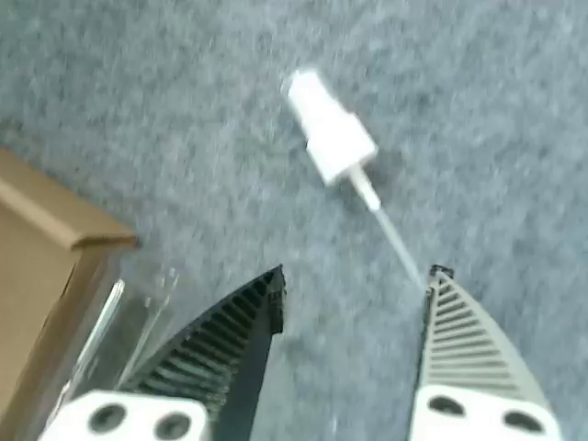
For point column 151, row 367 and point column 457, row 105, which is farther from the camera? point column 457, row 105
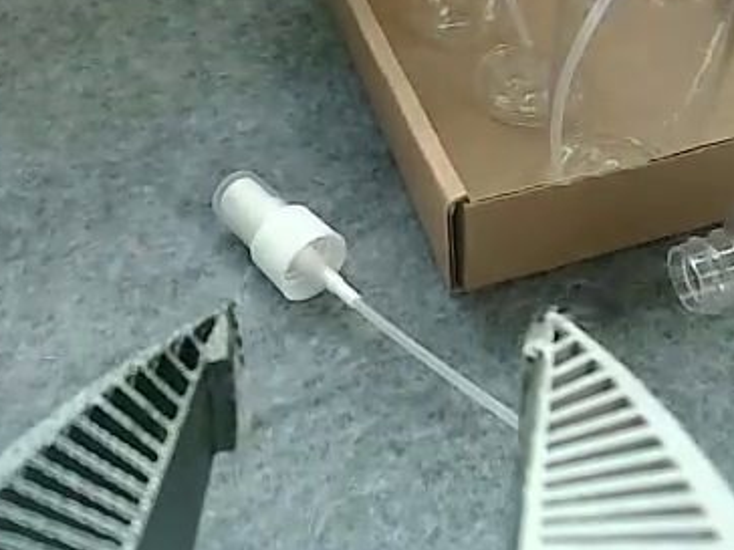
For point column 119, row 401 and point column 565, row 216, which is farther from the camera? point column 565, row 216
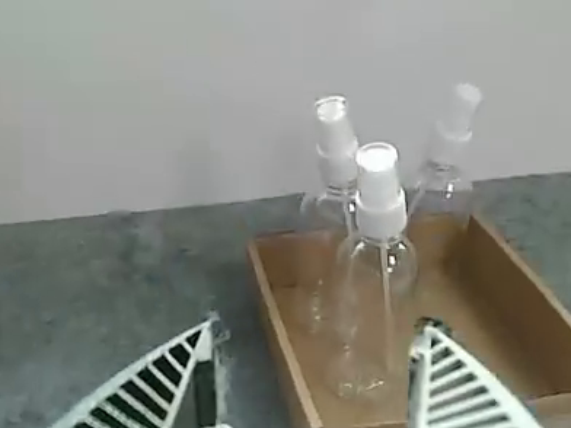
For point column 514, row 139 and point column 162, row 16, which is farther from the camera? point column 514, row 139
